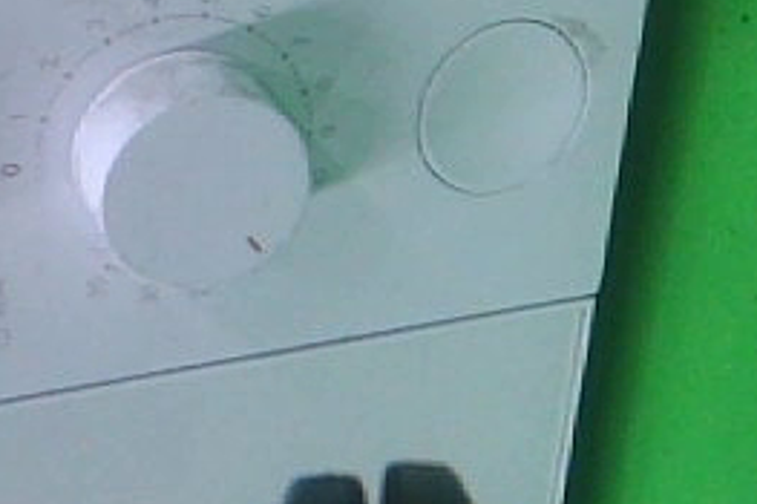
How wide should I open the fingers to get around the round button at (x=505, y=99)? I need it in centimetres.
approximately 3.4 centimetres
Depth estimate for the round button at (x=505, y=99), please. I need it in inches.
approximately 10.1 inches
